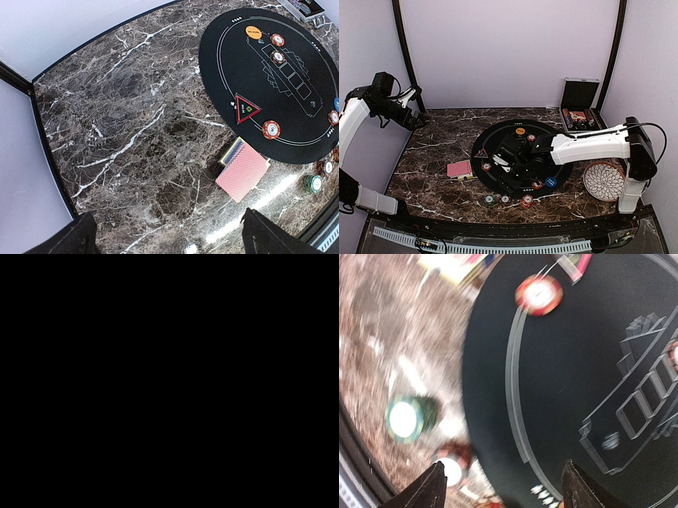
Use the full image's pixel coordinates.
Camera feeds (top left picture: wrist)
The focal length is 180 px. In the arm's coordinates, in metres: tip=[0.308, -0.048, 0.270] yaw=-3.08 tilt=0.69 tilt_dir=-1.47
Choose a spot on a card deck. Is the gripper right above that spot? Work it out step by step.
Card deck: at (243, 169)
Going straight down, the gripper lands at: (172, 191)
Error right in the picture ≈ 0.133 m
Error up in the picture ≈ 0.034 m
Picture right, in the arm's axes = (cos(yaw), sin(yaw)) = (cos(-3.08), sin(-3.08)) = (-0.998, -0.062)
Picture up, in the arm's axes = (-sin(yaw), cos(yaw)) = (0.062, -0.998)
Move = error right × picture right + error up × picture up = 0.133 × (-0.998, -0.062) + 0.034 × (0.062, -0.998) = (-0.131, -0.042) m
Target = tip + move = (0.308, -0.048) + (-0.131, -0.042) = (0.177, -0.090) m
Distance to move = √((-0.131)² + (-0.042)²) = 0.138 m
Lined up (within 0.02 m)? 0.138 ≥ 0.02, so no
